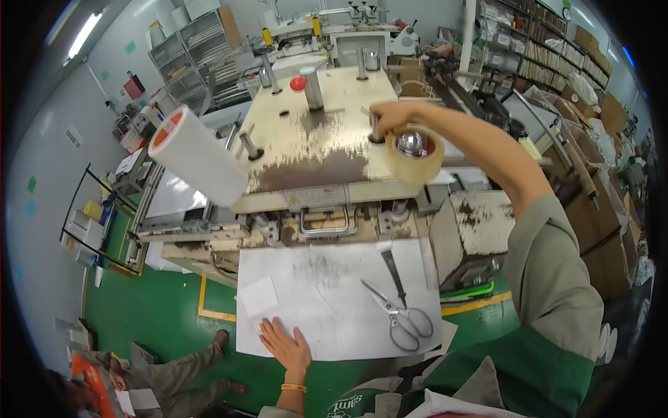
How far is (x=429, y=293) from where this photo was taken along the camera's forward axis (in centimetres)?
45.4

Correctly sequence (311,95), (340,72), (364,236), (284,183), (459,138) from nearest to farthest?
1. (459,138)
2. (284,183)
3. (311,95)
4. (364,236)
5. (340,72)

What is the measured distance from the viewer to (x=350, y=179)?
0.389 meters

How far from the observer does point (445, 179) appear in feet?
1.752

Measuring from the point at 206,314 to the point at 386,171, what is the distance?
1839 millimetres

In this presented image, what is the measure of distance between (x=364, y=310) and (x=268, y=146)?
1.456 ft

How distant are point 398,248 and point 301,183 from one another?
296 mm

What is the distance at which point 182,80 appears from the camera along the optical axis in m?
2.384

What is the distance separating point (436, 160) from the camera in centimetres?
33.9

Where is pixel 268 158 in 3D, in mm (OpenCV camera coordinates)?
(-148, -116, 448)

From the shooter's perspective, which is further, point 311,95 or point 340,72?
point 340,72

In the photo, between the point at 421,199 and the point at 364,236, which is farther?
the point at 364,236

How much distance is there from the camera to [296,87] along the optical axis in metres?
0.410

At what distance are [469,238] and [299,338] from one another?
426 millimetres

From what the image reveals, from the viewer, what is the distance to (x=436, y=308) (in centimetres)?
43.1

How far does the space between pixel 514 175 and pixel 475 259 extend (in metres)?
0.215

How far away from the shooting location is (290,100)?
0.565 m

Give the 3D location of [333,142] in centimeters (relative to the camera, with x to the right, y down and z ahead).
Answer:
(-0.4, -14.6, 44.2)

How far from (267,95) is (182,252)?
0.711 meters

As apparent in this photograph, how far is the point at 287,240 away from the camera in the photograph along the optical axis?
58.0 cm

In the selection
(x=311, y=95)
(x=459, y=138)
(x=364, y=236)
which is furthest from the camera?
(x=364, y=236)

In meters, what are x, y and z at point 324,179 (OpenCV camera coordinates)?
(-0.020, -0.057, 0.398)

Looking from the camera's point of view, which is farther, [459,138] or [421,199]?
[421,199]
